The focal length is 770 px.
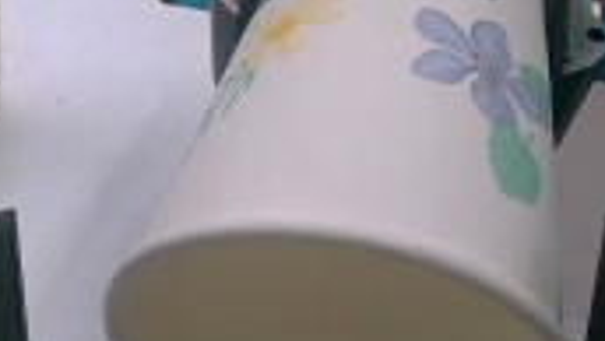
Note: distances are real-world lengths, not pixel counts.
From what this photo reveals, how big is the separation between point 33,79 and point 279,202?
0.31 meters

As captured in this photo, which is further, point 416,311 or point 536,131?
point 536,131

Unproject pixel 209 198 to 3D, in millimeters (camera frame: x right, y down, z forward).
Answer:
(-12, 4, 96)

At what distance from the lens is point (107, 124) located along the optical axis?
0.34 meters

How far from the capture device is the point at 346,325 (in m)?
0.10

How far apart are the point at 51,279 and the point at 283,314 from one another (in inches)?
6.66

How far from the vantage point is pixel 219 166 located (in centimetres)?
10.1

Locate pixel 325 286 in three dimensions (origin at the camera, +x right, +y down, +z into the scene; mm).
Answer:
(3, 14, 93)

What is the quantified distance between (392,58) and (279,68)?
1.6 cm

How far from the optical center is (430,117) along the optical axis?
0.347 feet

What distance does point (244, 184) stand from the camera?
9.6 cm

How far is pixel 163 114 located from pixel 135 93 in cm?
2.5

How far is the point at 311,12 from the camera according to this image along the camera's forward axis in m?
0.12

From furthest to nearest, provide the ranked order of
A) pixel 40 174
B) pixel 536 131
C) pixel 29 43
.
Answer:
pixel 29 43 → pixel 40 174 → pixel 536 131

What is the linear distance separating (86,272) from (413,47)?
0.17 metres

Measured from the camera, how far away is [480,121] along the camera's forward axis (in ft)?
0.36

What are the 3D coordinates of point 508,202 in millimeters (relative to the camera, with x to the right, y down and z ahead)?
(27, 4, 102)

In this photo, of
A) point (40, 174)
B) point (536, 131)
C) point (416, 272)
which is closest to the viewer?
point (416, 272)

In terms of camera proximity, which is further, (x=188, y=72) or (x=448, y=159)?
(x=188, y=72)

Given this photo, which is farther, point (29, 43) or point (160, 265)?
point (29, 43)

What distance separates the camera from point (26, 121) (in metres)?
0.33

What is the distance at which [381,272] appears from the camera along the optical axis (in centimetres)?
9.1
